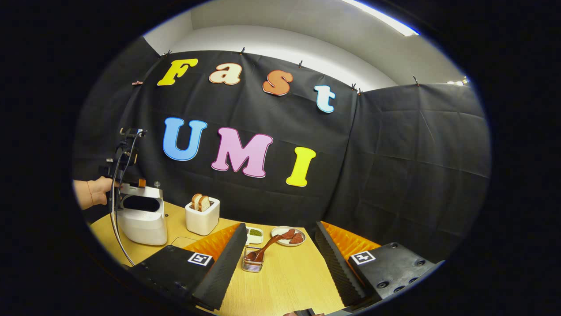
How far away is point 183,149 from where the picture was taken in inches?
31.17

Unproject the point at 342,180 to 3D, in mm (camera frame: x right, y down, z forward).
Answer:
(479, 192, 1013)

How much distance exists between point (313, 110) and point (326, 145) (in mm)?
318

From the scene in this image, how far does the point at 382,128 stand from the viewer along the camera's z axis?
0.84 meters

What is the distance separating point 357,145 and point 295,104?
595 millimetres

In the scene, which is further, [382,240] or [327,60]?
[327,60]

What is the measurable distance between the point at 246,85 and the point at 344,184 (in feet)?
3.60

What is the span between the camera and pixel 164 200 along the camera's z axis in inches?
29.77

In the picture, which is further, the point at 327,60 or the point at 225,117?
the point at 327,60

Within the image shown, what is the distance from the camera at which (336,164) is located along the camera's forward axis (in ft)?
3.42

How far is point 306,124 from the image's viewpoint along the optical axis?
975 mm

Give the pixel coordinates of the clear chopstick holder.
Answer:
(252,265)

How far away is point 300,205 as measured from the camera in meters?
0.98

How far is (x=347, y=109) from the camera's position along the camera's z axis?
1075 millimetres

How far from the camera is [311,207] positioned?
3.286 ft

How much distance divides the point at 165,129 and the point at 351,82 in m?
1.78

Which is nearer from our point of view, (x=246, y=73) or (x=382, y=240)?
(x=382, y=240)

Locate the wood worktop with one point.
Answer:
(289, 281)

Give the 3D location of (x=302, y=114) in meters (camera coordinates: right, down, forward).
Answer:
(0.158, -0.357, 0.968)
